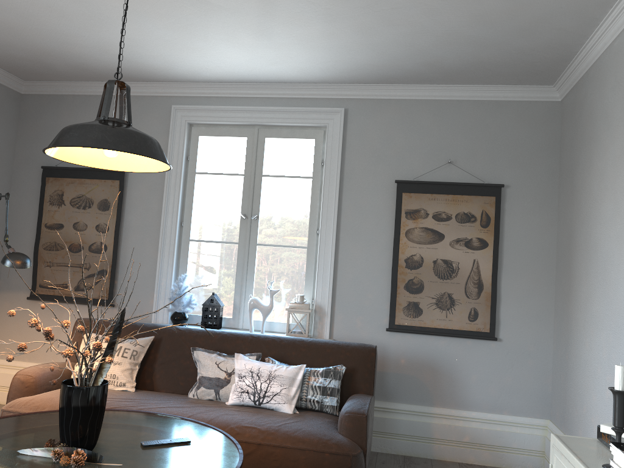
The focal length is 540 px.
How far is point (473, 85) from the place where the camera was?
4013mm

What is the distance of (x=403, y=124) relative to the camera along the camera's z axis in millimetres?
4163

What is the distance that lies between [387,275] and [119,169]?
2.25 meters

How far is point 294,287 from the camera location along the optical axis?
424 cm

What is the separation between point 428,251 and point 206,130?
205 cm

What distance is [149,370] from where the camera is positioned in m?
3.64

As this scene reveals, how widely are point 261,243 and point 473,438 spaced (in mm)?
2120

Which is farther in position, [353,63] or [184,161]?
[184,161]

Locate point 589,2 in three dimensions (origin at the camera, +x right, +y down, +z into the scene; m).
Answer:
(1.42, -1.17, 2.76)

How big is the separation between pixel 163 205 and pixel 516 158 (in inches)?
109

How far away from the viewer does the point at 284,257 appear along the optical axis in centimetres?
427

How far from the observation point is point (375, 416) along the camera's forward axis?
3.96 meters

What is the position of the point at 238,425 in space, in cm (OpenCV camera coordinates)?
(-39, 104, 290)

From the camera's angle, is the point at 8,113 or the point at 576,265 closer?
the point at 576,265

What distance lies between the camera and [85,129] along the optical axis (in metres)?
2.05

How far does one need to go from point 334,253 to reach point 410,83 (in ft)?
4.62

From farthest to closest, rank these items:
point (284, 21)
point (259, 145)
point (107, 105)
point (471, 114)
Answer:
point (259, 145) → point (471, 114) → point (284, 21) → point (107, 105)

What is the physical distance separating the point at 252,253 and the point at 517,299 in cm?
202

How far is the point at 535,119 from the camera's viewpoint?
4.00 m

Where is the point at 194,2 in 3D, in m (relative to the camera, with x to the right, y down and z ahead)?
(-0.67, -1.29, 3.06)

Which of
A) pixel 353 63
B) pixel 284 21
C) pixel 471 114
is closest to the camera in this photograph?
pixel 284 21

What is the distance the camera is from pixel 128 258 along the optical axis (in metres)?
4.45
